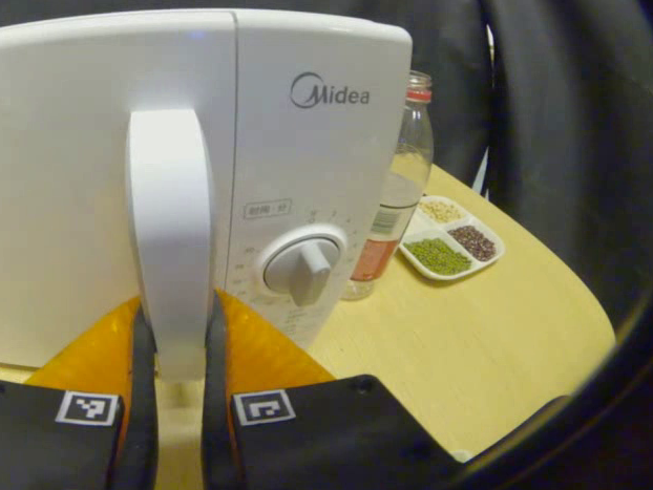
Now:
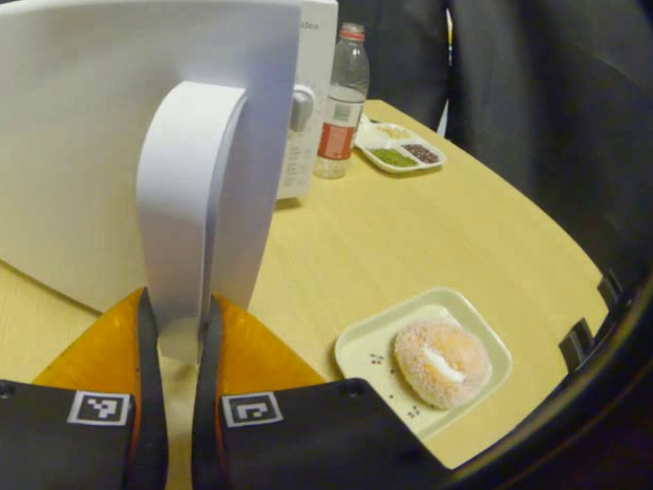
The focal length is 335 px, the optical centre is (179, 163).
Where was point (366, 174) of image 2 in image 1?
[404, 286]
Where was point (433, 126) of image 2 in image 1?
[473, 182]
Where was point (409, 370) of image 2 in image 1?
out of view
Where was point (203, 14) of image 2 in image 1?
moved
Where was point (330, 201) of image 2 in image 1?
[352, 340]
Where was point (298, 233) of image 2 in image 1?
hidden
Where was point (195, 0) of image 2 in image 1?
moved
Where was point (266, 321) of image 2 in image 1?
out of view
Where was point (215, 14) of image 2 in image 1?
moved
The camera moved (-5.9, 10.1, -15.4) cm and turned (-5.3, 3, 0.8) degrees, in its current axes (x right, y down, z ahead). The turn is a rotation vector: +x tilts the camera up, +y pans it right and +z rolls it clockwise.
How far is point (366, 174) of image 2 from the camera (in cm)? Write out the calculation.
In image 1: (404, 286)
Lens distortion: too large to triangulate
Estimated depth ≈ 45.8 cm
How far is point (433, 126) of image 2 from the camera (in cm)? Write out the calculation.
In image 1: (473, 182)
Lens distortion: too large to triangulate
Estimated depth ≈ 86.2 cm
